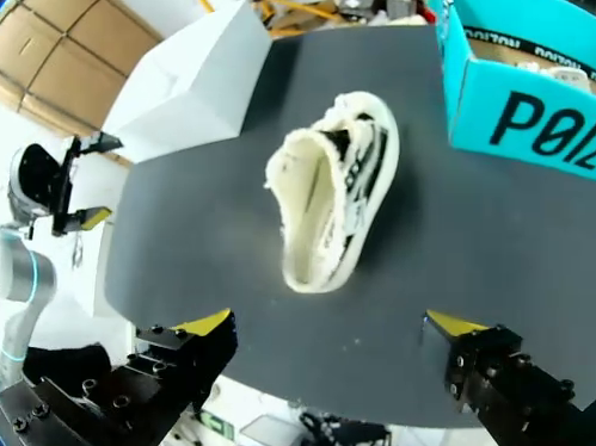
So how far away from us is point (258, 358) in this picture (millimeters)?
312
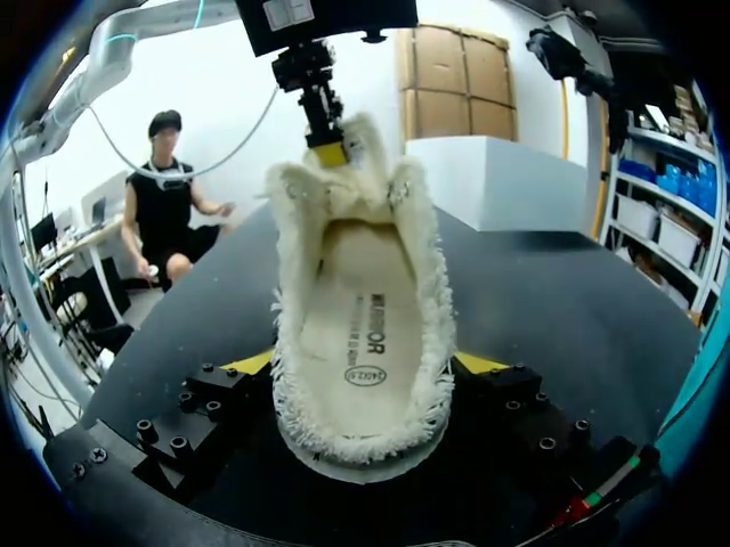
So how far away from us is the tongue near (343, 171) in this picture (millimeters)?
169
